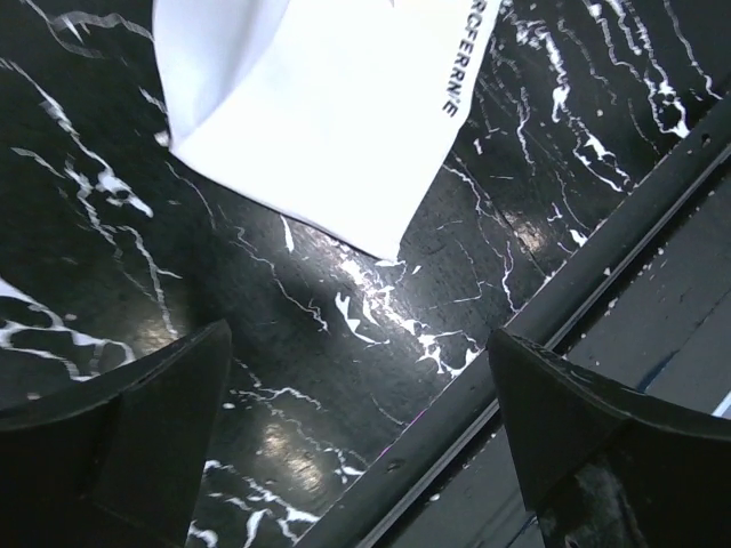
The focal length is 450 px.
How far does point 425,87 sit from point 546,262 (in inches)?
4.87

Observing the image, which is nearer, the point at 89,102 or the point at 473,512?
the point at 89,102

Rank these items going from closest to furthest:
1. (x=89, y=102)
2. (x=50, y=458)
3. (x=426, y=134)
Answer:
(x=50, y=458), (x=89, y=102), (x=426, y=134)

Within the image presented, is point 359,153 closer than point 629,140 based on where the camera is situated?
Yes

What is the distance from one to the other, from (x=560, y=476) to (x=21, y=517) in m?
0.095

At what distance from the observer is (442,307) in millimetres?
251

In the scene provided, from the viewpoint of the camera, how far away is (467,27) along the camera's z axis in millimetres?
241

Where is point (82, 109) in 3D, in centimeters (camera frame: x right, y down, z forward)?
(-12.7, -7.5, 19.6)

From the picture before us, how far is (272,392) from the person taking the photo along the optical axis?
0.229 meters

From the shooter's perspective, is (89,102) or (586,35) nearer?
(89,102)

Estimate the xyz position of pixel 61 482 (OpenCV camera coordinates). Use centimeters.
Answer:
(-4.4, 2.9, 6.3)

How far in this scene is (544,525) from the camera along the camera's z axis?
4.03 inches

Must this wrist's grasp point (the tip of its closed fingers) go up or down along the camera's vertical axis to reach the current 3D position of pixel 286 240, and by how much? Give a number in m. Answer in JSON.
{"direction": "up", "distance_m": 0.038}

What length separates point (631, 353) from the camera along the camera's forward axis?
11.30 inches

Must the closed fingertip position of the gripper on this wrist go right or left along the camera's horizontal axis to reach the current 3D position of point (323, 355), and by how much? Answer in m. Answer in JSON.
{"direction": "left", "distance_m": 0.021}

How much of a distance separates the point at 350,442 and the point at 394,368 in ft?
0.154

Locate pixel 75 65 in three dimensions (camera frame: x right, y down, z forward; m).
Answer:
(-0.129, -0.094, 0.194)

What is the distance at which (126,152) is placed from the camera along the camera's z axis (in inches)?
7.97

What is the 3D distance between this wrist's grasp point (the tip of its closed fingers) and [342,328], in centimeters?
8.8

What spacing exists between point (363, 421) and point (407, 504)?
0.063m

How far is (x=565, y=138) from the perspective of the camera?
0.264m

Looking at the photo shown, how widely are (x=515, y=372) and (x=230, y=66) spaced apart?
0.616ft

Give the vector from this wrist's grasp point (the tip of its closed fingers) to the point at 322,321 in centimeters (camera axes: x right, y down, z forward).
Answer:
(-2.1, 0.3, 8.4)

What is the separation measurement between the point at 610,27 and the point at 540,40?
0.051m

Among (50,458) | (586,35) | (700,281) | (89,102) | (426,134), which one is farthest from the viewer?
(700,281)

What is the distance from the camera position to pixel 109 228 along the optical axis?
20.3 cm

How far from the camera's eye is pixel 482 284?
0.257 metres
